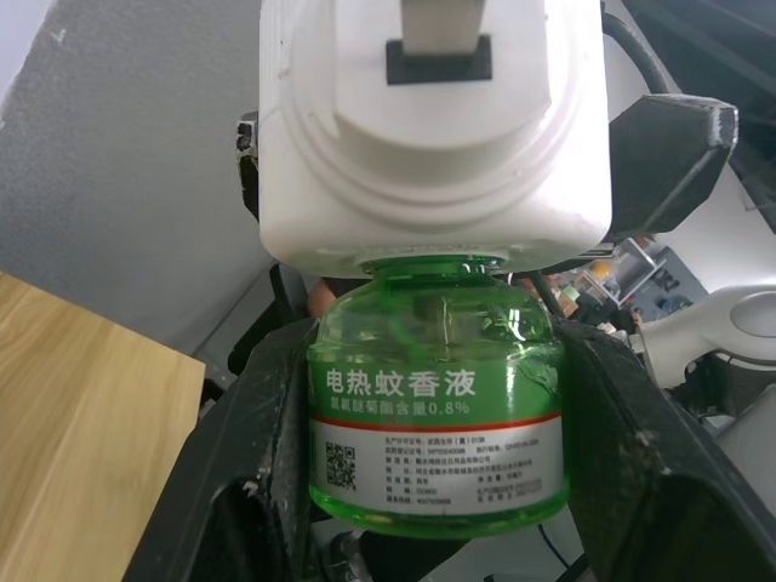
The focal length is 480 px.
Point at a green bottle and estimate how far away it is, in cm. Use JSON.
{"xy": [437, 412], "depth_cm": 6.7}
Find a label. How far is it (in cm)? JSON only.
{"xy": [434, 441], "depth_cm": 6.7}
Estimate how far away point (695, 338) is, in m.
0.288
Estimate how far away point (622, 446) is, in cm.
6.3
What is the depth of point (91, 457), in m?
0.367
